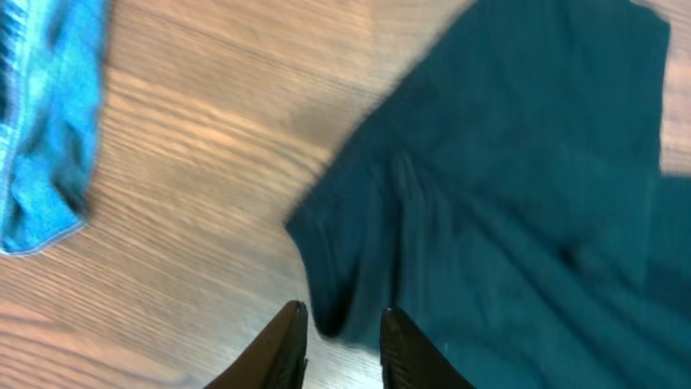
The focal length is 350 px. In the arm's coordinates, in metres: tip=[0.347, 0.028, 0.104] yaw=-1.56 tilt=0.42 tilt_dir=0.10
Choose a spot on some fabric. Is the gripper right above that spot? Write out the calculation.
Fabric: pixel (51, 44)
Spot straight below the gripper: (352, 245)
Gap right in the image ≈ -0.164 m
Gap up in the image ≈ 0.112 m
Image right, in the arm's axes = (cos(yaw), sin(yaw)) = (cos(-1.56), sin(-1.56)) = (0.011, -1.000)
Image up, in the arm's axes = (-sin(yaw), cos(yaw)) = (1.000, 0.011)
Move = gap right × image right + gap up × image up = -0.164 × (0.011, -1.000) + 0.112 × (1.000, 0.011) = (0.110, 0.165) m
New position = tip + move = (0.347, 0.028) + (0.110, 0.165) = (0.457, 0.193) m
Length of the move = √(0.110² + 0.165²) = 0.198 m
Lined up (within 0.02 m)? 0.198 ≥ 0.02, so no
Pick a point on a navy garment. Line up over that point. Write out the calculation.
Navy garment: pixel (492, 215)
Spot straight below the gripper: (352, 245)
Gap right in the image ≈ 0.082 m
Gap up in the image ≈ 0.019 m
Image right, in the arm's axes = (cos(yaw), sin(yaw)) = (cos(-1.56), sin(-1.56)) = (0.011, -1.000)
Image up, in the arm's axes = (-sin(yaw), cos(yaw)) = (1.000, 0.011)
Move = gap right × image right + gap up × image up = 0.082 × (0.011, -1.000) + 0.019 × (1.000, 0.011) = (0.020, -0.082) m
New position = tip + move = (0.347, 0.028) + (0.020, -0.082) = (0.367, -0.054) m
Length of the move = √(0.020² + (-0.082)²) = 0.084 m
Already lined up (within 0.02 m)? 0.084 ≥ 0.02, so no
